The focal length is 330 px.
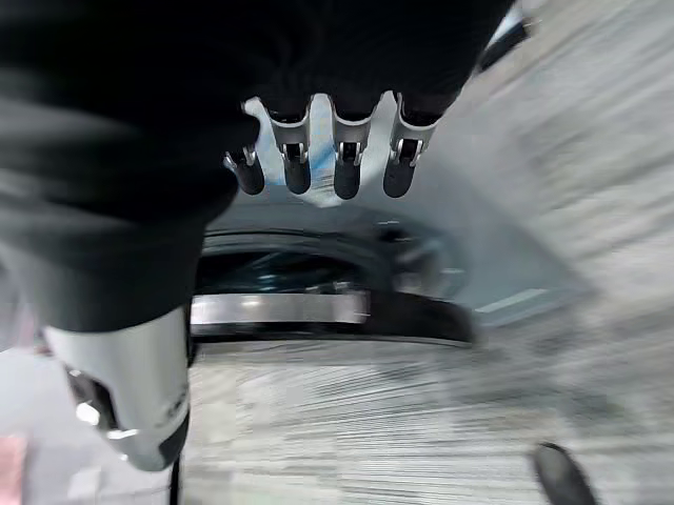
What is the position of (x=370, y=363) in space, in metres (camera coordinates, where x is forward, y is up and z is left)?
(0.780, -0.229, -0.116)

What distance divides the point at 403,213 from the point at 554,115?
52.4 centimetres

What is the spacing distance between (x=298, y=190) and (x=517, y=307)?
432 millimetres

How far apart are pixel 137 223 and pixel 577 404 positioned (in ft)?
2.073

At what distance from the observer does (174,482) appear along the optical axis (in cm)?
131.2

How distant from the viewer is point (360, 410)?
0.771 meters

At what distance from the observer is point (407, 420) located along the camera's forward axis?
26.80 inches

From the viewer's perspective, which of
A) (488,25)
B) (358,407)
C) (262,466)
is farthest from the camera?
(262,466)

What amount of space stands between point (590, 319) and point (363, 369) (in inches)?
17.88

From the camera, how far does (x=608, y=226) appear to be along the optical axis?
0.501 m

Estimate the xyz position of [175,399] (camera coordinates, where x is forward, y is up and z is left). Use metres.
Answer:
(0.082, -0.033, 0.036)

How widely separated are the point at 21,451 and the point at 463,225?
150.5cm

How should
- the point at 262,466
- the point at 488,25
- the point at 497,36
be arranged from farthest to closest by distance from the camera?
the point at 262,466 → the point at 497,36 → the point at 488,25

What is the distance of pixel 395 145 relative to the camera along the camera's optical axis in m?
0.135

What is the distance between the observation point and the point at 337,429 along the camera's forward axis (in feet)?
2.656

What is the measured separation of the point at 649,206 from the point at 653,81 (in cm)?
20.2

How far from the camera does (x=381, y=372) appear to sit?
74.9cm

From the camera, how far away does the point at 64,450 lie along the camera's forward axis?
3.783ft

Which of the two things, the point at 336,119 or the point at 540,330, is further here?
the point at 540,330

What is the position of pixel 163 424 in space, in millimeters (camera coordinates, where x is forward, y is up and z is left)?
(81, -39, 39)

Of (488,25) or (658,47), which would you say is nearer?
(488,25)

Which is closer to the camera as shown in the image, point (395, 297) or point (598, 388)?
point (395, 297)

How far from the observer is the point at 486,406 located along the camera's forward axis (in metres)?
0.576
